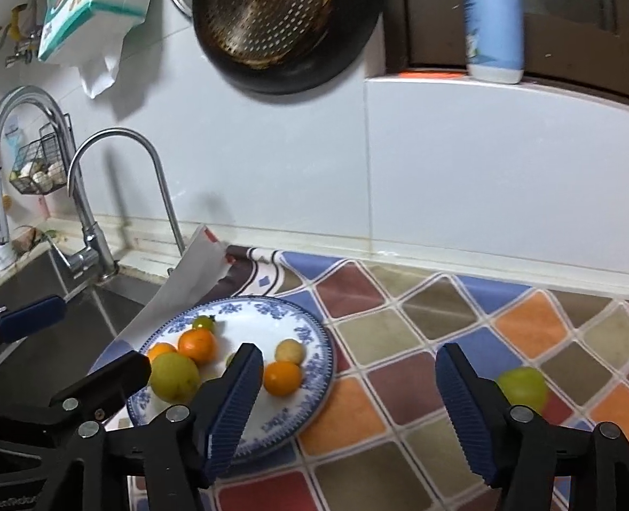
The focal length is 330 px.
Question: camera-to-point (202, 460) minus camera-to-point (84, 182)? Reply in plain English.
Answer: I'd say -55.7 cm.

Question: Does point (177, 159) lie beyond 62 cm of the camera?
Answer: No.

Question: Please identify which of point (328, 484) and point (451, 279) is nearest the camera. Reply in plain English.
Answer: Point (328, 484) is the nearer one.

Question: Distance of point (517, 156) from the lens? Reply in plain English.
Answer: That's 27.0 cm.

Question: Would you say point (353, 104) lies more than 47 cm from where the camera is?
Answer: No.

